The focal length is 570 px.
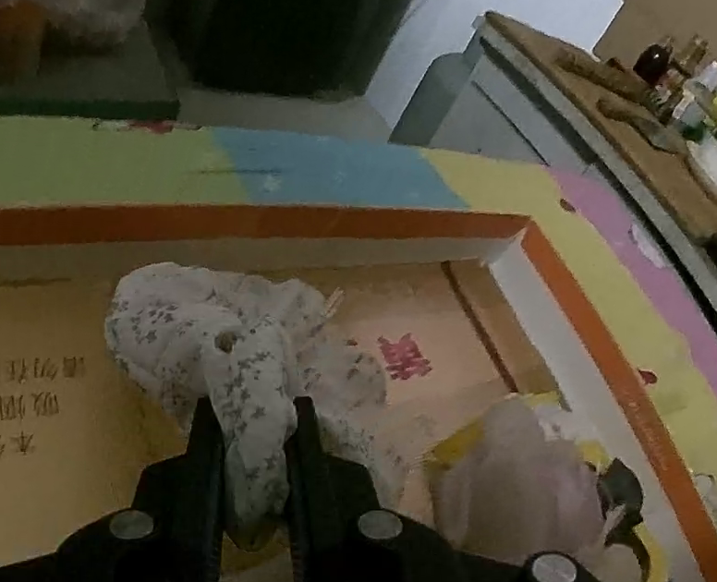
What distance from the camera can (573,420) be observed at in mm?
188

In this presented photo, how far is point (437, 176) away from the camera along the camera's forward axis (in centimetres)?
32.4

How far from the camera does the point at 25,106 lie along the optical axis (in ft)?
2.04

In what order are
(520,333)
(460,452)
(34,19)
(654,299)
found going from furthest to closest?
(34,19), (654,299), (520,333), (460,452)

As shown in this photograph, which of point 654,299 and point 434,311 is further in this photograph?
point 654,299

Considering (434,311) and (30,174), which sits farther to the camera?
(434,311)

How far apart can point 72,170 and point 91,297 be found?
0.07 metres

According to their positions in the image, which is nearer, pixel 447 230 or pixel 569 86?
pixel 447 230

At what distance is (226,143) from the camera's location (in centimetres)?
25.8

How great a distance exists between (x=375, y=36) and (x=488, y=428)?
201.8 cm

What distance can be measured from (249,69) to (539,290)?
175.6 cm

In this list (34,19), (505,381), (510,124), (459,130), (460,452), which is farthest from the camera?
(459,130)

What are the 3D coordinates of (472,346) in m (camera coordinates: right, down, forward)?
(0.047, 0.023, 0.230)

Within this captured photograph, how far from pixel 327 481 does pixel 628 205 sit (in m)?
0.87

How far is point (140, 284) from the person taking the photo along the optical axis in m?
0.13

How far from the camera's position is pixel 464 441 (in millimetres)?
183

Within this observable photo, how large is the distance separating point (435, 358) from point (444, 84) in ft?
4.16

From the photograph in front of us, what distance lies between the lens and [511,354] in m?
0.24

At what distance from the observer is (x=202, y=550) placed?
0.07m

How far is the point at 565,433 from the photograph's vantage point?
179 millimetres

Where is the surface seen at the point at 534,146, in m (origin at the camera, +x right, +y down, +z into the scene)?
(0.329, -0.257, 0.983)

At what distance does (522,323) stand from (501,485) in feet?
0.38

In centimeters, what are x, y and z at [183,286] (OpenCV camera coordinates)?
(-4.2, -0.1, 13.1)
